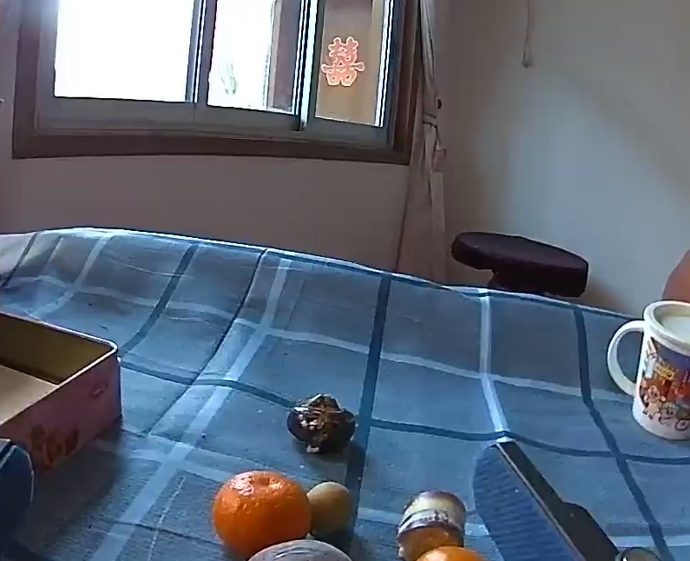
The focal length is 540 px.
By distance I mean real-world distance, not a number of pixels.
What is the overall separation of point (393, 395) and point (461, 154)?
2.445 m

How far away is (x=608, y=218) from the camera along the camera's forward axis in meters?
2.287

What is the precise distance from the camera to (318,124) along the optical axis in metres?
2.062

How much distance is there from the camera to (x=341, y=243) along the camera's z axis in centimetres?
225.8

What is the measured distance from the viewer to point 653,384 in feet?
1.316

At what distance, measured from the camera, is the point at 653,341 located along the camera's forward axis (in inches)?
15.71

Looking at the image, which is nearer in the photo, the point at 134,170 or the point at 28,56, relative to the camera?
the point at 28,56

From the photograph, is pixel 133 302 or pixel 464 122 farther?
pixel 464 122

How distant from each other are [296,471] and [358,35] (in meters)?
2.290

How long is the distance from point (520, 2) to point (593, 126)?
72.0cm

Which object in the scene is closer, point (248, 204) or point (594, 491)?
point (594, 491)

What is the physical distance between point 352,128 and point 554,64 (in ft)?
3.543

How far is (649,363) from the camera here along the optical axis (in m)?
0.405

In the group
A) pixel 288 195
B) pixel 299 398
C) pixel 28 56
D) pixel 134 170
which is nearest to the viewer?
pixel 299 398

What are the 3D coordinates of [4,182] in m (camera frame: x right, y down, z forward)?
(-0.809, -0.244, 1.080)

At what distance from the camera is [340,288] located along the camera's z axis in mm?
527

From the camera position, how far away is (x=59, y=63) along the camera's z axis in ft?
3.910

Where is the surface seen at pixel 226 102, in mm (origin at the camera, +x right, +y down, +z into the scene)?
(-392, -611, 1722)

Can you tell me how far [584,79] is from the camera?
7.338 feet

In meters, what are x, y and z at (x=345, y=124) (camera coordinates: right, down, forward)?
(0.013, -0.661, 2.211)

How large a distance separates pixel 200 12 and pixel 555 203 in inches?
71.09

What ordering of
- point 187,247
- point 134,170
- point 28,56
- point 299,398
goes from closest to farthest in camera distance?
point 299,398
point 187,247
point 28,56
point 134,170

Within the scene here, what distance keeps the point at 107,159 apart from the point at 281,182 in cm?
70.5
